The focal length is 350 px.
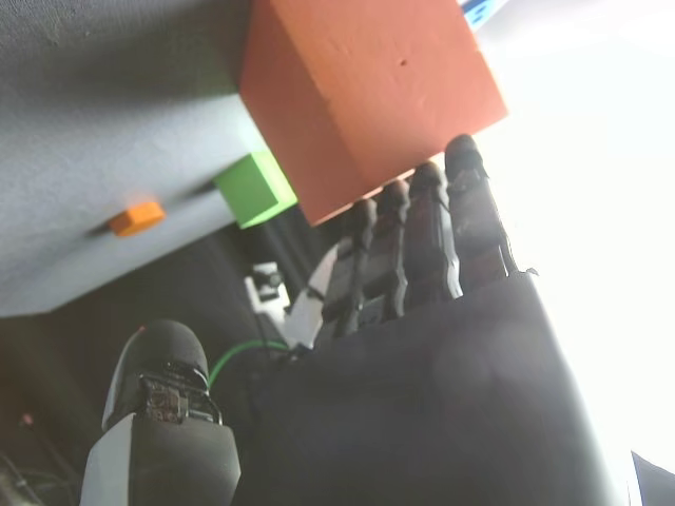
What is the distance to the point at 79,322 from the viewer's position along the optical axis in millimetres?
699

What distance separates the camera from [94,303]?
71.1cm

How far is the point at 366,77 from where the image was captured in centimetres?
16.1

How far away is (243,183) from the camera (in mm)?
403

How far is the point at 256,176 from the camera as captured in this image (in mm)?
393

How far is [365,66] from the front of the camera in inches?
6.31

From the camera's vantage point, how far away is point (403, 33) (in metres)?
0.161
